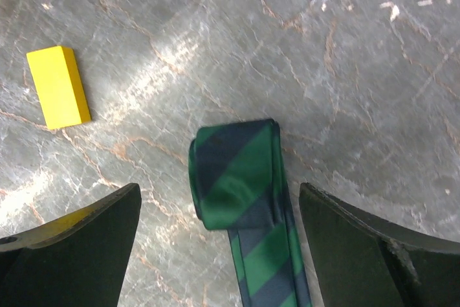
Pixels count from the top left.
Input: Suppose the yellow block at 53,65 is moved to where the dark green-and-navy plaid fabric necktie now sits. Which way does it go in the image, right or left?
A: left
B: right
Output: B
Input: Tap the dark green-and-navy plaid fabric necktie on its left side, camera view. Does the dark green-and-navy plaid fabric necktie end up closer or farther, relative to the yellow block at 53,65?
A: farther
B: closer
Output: A
